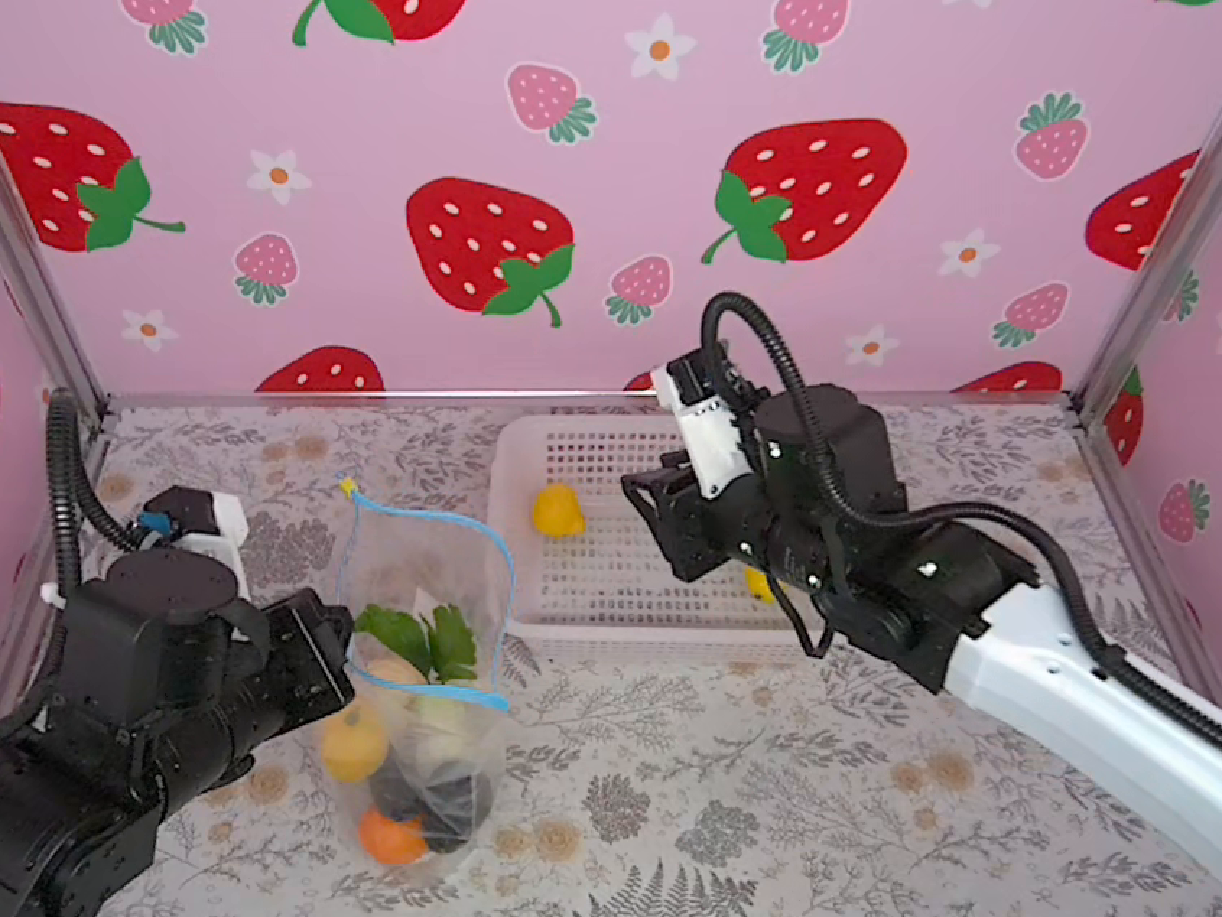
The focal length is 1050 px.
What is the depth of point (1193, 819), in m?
0.471
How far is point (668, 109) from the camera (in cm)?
100.2
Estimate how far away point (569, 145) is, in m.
1.030
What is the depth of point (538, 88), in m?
0.989
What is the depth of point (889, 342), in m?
1.221
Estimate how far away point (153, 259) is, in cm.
111.6
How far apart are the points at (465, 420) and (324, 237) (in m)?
0.261
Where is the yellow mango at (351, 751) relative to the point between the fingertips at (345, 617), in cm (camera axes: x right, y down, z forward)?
-2.9, 12.9, 18.4
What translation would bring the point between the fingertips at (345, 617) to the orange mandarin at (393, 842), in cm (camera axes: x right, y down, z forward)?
0.5, 20.3, 18.5
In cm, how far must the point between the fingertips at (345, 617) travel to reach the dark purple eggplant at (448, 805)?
21.6
